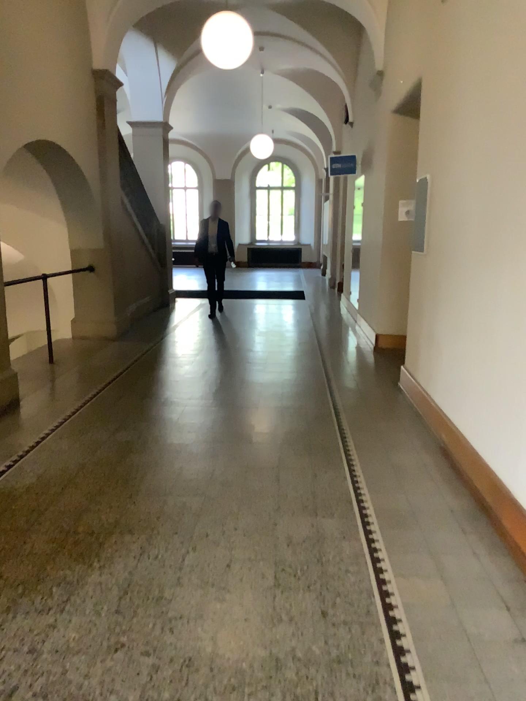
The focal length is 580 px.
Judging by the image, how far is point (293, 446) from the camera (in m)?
3.95

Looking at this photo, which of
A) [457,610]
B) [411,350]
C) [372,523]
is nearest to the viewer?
[457,610]

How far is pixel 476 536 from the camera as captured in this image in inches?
110

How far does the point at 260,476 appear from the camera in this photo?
11.3 ft

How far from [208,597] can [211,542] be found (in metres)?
0.42

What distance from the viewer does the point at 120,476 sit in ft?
11.3

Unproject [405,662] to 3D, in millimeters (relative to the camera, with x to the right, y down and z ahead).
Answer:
(486, 1083, 1966)

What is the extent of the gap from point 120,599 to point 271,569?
638 millimetres

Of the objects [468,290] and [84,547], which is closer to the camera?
[84,547]

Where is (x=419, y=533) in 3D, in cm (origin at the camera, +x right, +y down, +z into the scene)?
(76, 93, 281)

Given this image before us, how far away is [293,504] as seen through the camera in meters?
3.11

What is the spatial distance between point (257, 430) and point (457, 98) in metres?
2.62

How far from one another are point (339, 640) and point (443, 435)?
205 cm

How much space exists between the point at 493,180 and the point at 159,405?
120 inches

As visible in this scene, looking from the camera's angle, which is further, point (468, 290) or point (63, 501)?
point (468, 290)

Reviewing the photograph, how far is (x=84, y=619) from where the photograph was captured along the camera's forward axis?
2.18m

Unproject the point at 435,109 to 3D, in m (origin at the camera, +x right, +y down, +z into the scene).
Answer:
(1.31, -1.76, 4.37)

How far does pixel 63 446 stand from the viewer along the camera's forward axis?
393cm

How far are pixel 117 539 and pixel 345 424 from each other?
7.06ft

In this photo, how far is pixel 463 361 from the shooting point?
3.54m

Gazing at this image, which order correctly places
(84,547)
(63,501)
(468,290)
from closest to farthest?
(84,547) → (63,501) → (468,290)

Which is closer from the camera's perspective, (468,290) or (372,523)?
(372,523)

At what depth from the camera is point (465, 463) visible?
3.32 meters
